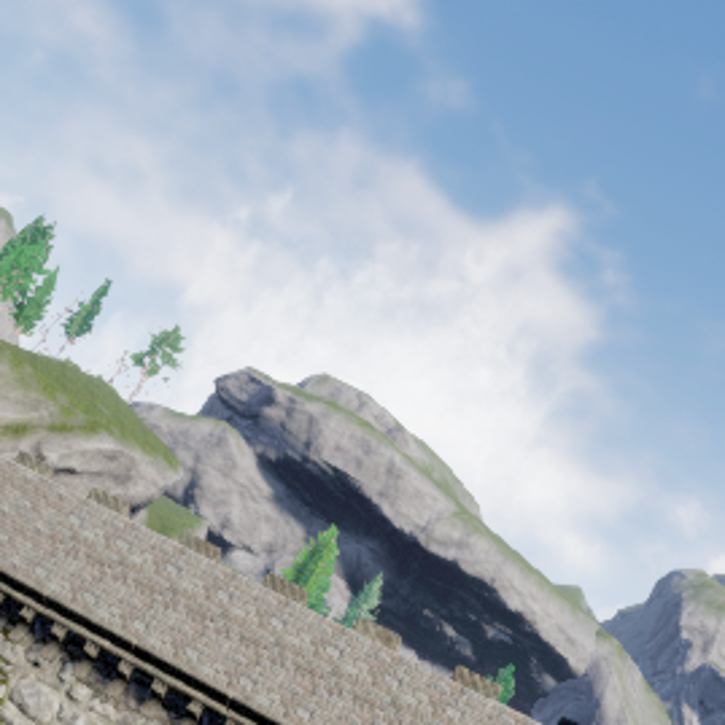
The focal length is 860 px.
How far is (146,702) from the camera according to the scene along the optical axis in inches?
788

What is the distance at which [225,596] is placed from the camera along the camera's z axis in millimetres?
20680

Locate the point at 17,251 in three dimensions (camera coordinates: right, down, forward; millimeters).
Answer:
(-31656, -9927, 78191)

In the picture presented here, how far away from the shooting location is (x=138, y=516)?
7864 cm

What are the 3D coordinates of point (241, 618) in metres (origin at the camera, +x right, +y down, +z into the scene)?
(-2.93, 6.16, 20.40)

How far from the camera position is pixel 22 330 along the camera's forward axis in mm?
74268

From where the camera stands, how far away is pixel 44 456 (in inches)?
2408

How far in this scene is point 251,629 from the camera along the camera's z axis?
20.3 meters

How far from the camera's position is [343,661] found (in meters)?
19.7

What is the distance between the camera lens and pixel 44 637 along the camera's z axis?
21.1 m

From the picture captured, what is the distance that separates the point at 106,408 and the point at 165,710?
55607 mm

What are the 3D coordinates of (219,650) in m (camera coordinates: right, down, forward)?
(-3.40, 6.84, 20.08)

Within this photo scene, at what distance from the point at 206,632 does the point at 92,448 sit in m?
47.1

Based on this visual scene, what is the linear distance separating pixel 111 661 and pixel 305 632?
4.88m

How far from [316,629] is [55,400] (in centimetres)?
5174

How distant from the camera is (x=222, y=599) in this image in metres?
20.7
